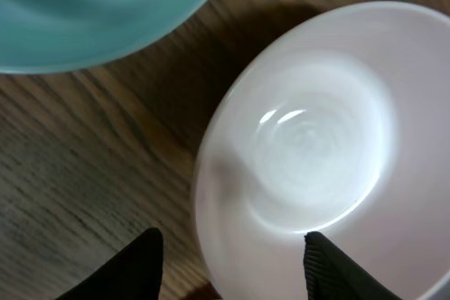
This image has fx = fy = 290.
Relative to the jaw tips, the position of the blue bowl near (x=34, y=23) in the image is higher.
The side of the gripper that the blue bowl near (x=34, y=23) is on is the left.
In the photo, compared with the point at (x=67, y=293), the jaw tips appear higher.
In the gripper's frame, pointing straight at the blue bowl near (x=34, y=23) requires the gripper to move up.
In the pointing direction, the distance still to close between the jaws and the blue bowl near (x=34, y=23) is 41 mm.
